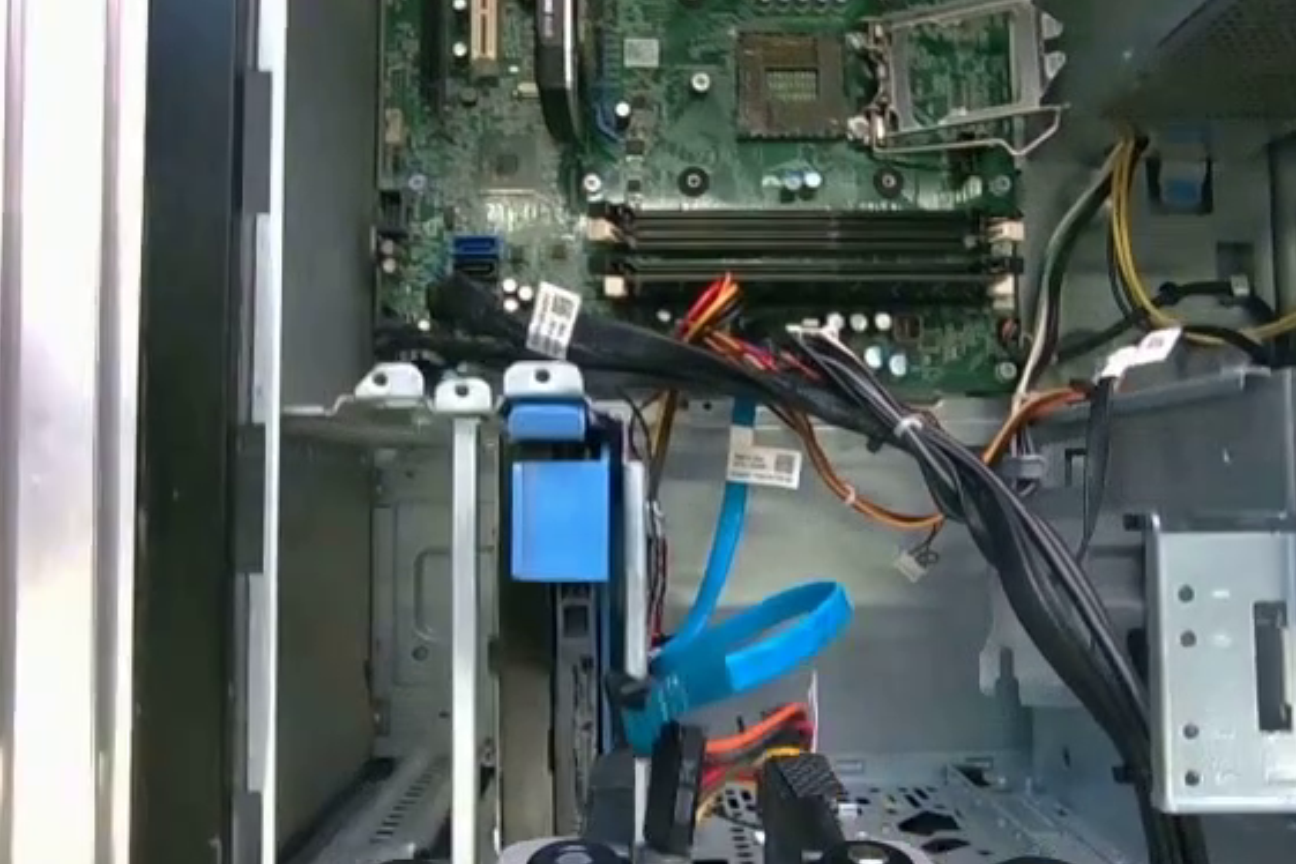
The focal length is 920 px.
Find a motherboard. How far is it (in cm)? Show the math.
Location: (659, 86)
Edges: (381, 129), (1042, 139)
Size in pixels = sqrt((1042 - 381)**2 + (139 - 129)**2) = 661 px
Real size ~ 24.7 cm
Distance = focal length * real size / size in pixels = 920 * 24.7 / 661 = 34.4 cm
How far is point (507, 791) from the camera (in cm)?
20.5
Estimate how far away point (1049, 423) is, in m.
0.319
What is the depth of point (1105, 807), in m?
0.292
